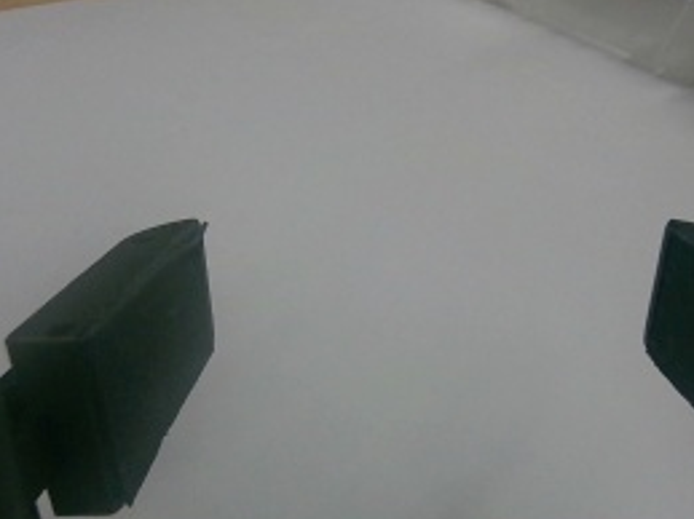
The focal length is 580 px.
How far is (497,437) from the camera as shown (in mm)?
172

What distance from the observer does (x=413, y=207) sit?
25.4 cm

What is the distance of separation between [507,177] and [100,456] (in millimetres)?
242

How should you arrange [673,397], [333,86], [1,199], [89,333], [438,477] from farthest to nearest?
1. [333,86]
2. [1,199]
3. [673,397]
4. [438,477]
5. [89,333]

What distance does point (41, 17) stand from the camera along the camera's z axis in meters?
0.358

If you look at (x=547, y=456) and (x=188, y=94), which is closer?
(x=547, y=456)

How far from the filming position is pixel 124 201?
0.238 metres

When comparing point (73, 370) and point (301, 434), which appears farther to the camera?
point (301, 434)

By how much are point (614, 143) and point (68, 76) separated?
293 mm

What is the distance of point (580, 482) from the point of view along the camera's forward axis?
0.163 metres

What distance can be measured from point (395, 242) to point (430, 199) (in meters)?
0.036

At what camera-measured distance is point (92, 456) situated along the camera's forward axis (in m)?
0.072

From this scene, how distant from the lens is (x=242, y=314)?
0.655 feet

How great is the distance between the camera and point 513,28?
0.433 metres

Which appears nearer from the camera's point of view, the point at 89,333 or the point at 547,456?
the point at 89,333

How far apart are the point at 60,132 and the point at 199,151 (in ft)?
0.202

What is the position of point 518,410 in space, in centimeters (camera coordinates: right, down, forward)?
(5.4, 4.8, 18.0)

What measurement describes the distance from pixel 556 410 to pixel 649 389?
3.8cm

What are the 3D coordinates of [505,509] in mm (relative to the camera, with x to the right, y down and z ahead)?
(44, 69, 155)

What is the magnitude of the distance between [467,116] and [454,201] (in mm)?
84

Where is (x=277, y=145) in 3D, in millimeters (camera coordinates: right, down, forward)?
(-32, -54, 280)

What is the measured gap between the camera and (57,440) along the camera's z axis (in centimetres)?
7.1

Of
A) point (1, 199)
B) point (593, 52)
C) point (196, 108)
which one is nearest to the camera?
point (1, 199)
